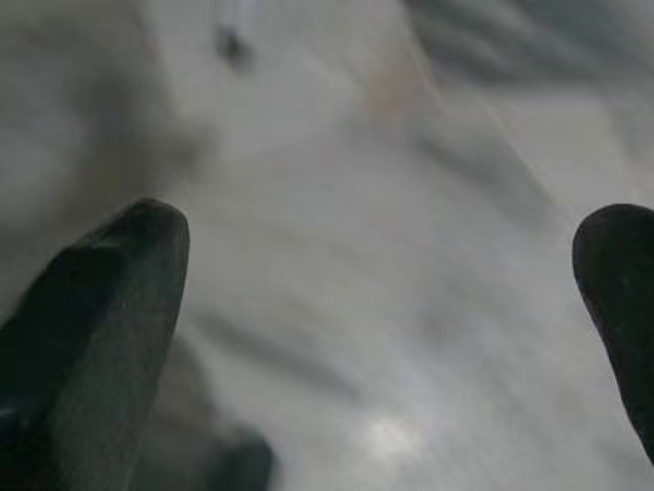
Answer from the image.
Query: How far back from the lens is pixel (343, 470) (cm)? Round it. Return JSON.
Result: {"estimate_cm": 62}
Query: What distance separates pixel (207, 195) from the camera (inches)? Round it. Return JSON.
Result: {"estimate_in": 26}
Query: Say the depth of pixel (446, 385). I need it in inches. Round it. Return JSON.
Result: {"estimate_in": 25}
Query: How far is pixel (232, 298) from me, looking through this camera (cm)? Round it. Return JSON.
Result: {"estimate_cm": 64}
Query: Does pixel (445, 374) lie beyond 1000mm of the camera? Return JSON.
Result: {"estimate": false}
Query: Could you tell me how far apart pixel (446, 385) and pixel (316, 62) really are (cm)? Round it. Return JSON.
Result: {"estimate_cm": 38}
